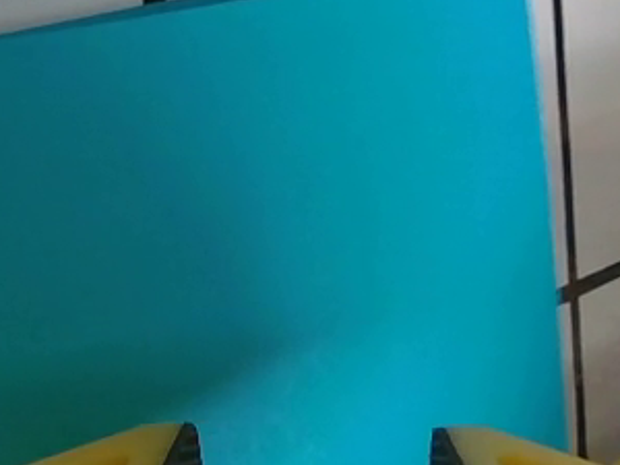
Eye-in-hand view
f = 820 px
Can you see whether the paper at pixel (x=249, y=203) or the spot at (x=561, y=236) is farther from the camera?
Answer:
the spot at (x=561, y=236)
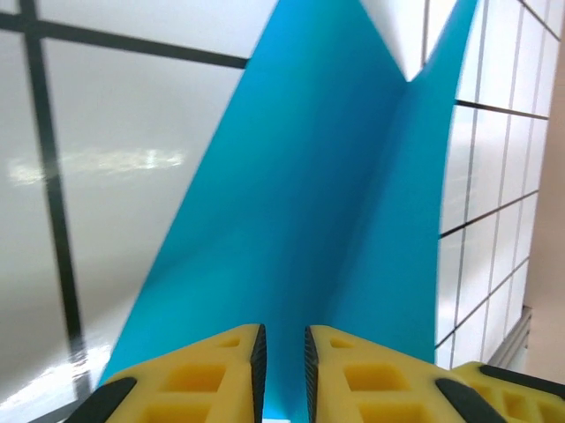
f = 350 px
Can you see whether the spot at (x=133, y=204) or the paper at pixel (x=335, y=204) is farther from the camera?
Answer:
the paper at pixel (x=335, y=204)
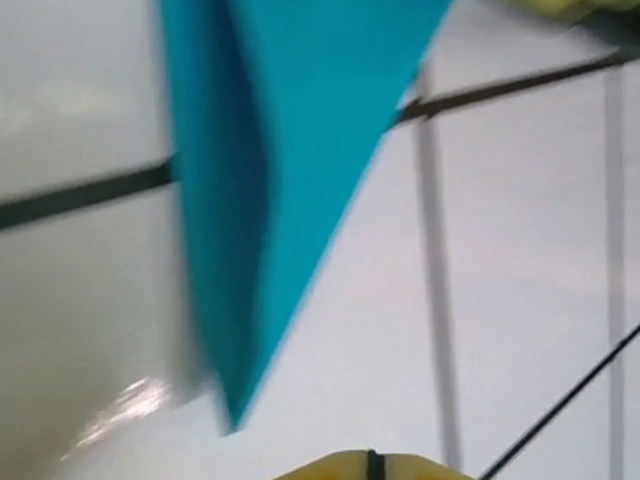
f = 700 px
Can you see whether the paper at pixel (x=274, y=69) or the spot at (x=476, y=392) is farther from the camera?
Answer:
the spot at (x=476, y=392)
